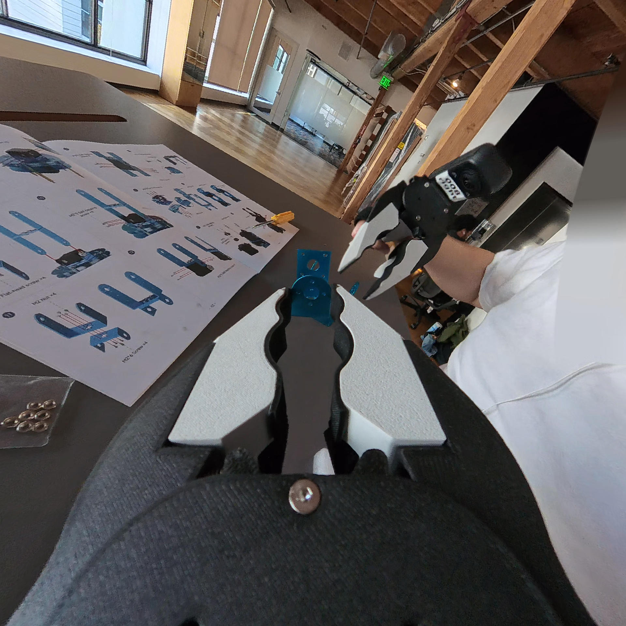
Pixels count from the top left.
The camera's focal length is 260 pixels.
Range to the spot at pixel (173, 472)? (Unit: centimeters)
Around 5.7 cm

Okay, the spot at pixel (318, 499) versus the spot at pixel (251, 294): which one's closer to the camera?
The spot at pixel (318, 499)

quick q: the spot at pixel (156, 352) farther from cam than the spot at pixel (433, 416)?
Yes

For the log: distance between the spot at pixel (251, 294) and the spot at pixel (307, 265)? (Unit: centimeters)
Around 13.5 cm

